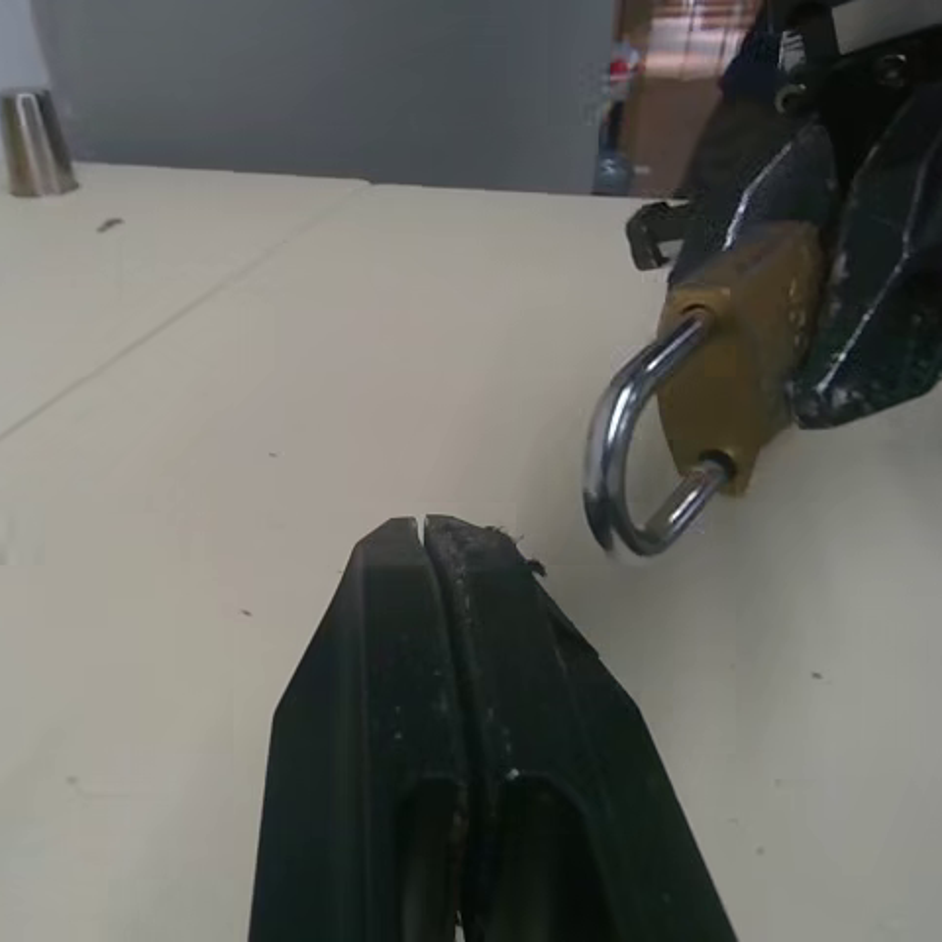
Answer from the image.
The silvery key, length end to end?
8.0 cm
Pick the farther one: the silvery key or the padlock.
the silvery key
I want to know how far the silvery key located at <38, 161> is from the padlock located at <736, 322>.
66.6 cm
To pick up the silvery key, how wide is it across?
4.5 cm
